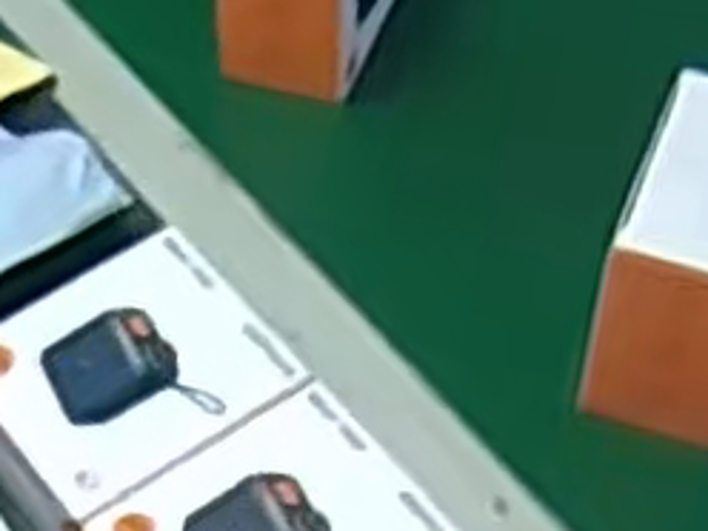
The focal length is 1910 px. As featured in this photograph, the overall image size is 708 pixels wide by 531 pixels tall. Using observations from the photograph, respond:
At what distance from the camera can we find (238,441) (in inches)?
28.47

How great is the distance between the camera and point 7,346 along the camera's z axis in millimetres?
747

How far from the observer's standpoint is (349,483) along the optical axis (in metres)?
0.711

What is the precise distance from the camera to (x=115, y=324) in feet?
2.471

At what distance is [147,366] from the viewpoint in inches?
29.20

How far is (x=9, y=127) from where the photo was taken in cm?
85.0

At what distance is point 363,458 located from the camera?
71.7cm

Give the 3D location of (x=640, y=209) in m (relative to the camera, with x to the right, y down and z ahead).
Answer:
(0.107, -0.020, 0.736)

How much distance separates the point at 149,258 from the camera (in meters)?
0.776

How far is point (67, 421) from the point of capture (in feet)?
2.387

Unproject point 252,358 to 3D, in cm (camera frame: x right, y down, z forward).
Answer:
(-3.9, 3.6, 74.2)
